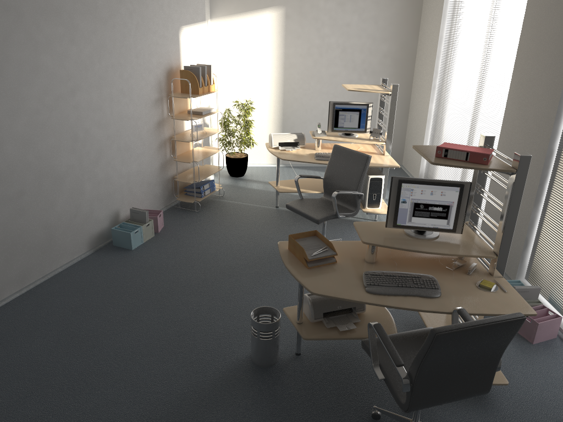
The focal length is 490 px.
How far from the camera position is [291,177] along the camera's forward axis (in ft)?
23.6

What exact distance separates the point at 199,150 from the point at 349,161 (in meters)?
2.17

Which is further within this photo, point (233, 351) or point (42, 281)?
point (42, 281)

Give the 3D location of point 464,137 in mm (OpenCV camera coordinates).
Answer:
(2163, -872, 5752)

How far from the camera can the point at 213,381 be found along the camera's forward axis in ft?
10.8

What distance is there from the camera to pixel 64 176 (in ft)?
14.5

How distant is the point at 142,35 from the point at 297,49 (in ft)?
8.71

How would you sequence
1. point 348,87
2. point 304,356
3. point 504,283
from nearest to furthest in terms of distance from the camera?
point 504,283 < point 304,356 < point 348,87

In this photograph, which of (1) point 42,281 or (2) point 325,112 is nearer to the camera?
(1) point 42,281

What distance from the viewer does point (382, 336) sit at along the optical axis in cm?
255

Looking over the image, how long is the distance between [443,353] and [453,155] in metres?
1.34

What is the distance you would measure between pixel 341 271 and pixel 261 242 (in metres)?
2.09

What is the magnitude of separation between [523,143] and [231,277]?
2.92 metres

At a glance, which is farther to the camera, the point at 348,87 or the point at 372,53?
the point at 372,53

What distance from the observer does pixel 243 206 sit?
6.12 metres

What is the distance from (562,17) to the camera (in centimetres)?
385

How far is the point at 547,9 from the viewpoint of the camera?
4039 mm

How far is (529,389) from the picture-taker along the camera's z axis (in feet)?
10.8

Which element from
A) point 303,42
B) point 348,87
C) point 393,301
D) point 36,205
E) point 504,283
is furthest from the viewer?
point 303,42

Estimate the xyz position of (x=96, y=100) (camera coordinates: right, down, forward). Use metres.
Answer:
(-1.76, -1.05, 4.63)

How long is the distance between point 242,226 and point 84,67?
2.31 metres

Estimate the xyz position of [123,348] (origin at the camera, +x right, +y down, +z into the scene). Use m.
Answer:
(-1.16, 1.01, 3.58)

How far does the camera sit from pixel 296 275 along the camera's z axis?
318 centimetres
